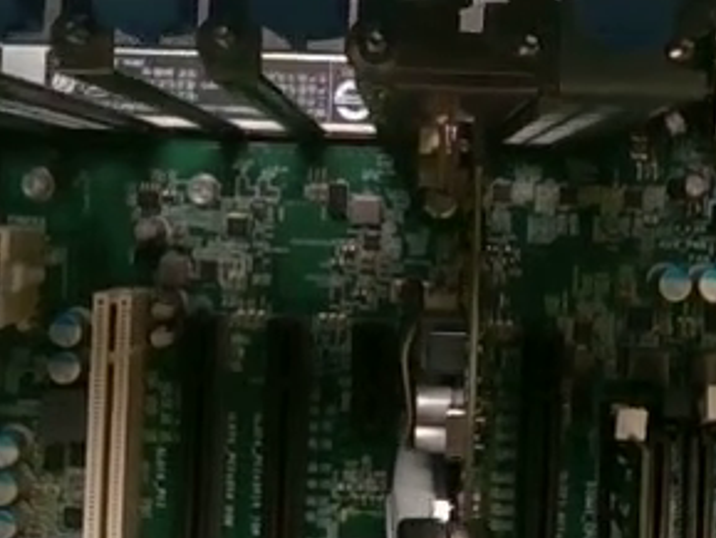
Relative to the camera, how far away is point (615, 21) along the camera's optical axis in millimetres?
119

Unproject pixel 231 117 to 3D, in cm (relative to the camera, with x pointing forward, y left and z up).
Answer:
(21.4, 2.8, 3.4)

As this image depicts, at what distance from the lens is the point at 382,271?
241 millimetres

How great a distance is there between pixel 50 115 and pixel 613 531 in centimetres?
16.1

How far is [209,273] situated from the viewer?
24.2 cm

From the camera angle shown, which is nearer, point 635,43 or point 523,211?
point 635,43

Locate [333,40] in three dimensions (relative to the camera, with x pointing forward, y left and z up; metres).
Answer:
(0.127, 0.003, 0.030)

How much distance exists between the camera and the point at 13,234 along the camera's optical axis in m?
0.226

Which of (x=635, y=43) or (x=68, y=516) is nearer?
(x=635, y=43)

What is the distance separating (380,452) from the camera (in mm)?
244

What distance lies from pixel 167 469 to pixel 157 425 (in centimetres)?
1.1

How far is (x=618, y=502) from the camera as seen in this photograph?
24.0 cm

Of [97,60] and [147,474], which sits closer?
[97,60]

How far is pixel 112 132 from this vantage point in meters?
0.239

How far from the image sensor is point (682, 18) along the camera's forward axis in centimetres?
12.4

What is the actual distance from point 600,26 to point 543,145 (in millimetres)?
110

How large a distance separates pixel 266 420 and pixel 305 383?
0.044 feet

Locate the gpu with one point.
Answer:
[437, 326]
